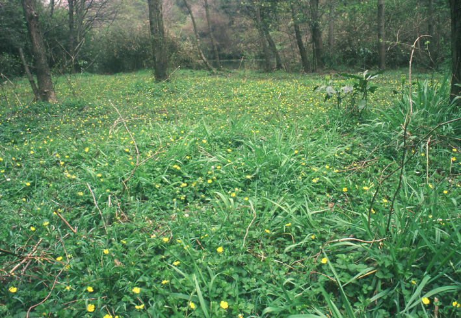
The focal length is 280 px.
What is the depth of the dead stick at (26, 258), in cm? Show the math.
Edge pixels: (42, 239), (9, 274)
True size ~ 34.0 cm
Size in the image = sqrt((42 - 9)**2 + (274 - 239)**2) = 48 px
Distance = focal length * true size / size in the image = 280 * 34.0 / 48 = 198.3 cm
